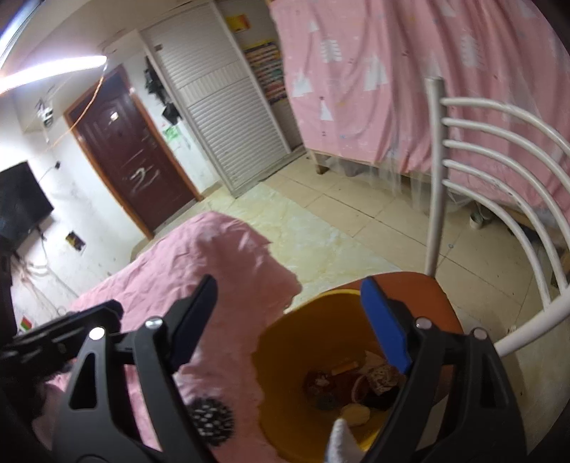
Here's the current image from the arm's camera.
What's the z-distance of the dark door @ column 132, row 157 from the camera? ~78.0 in
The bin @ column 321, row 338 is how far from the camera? ~13.2 in
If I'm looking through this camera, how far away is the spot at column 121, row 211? ~82.5 in
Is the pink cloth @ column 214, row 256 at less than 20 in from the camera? yes
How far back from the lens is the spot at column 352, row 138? ~48.9 in
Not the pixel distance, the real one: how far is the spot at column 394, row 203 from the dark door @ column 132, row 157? ~104.6 in
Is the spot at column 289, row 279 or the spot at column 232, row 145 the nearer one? the spot at column 289, row 279
